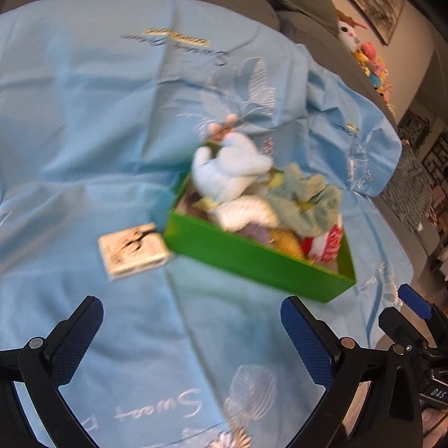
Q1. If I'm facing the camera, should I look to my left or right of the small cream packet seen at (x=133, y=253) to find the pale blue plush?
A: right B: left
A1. B

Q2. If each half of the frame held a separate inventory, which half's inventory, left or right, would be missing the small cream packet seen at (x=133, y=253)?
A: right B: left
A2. A

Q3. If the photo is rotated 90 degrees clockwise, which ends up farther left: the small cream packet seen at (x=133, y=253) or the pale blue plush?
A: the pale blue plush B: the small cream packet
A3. B

